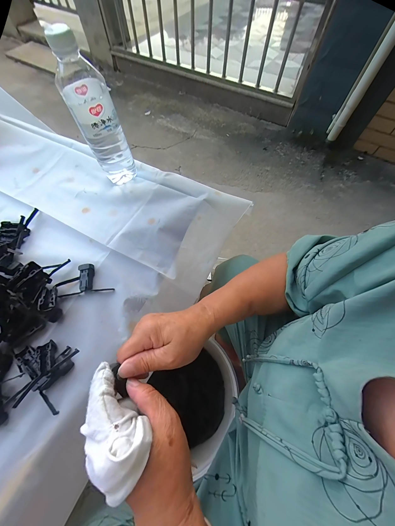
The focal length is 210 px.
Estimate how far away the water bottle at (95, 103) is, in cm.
34.1
